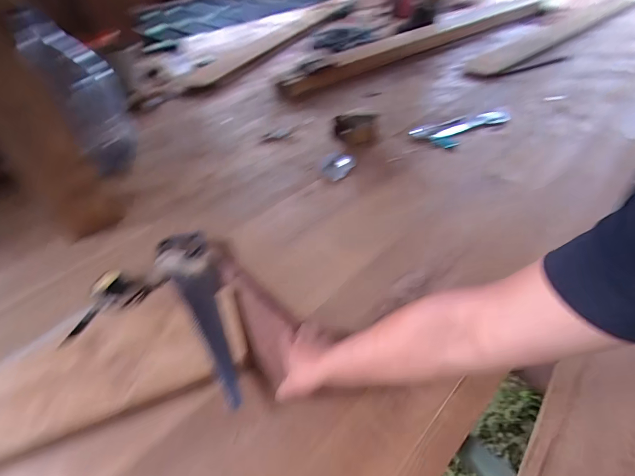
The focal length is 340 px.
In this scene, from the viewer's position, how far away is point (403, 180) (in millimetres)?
1032

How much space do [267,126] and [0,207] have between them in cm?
84.5

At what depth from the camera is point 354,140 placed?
1.107m

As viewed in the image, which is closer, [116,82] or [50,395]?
[50,395]

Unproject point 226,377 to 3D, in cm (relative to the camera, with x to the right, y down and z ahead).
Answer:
(-15.9, 24.5, 59.6)

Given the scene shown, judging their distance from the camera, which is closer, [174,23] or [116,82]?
[116,82]

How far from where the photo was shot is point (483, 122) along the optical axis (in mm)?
1190

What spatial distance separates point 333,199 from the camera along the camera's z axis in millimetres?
969

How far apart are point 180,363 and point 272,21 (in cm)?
208.7

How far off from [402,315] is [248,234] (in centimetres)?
52.3

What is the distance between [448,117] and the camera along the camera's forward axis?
1249mm

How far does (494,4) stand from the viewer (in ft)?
6.181

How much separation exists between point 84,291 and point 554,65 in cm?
190.8

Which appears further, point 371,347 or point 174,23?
point 174,23

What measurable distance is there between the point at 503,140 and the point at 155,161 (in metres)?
1.135

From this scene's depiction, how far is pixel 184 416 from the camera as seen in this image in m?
0.558

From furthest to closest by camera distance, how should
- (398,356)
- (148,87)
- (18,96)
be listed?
1. (148,87)
2. (18,96)
3. (398,356)

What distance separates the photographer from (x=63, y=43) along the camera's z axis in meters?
0.895

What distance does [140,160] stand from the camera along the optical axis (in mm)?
1088

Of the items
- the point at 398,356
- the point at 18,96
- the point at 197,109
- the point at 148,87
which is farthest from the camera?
the point at 148,87

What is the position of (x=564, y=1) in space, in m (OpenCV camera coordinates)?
(1.383, -1.328, 1.901)

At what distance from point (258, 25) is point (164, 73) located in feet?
2.265

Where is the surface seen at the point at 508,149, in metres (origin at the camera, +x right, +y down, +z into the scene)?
(0.610, -0.284, 1.082)
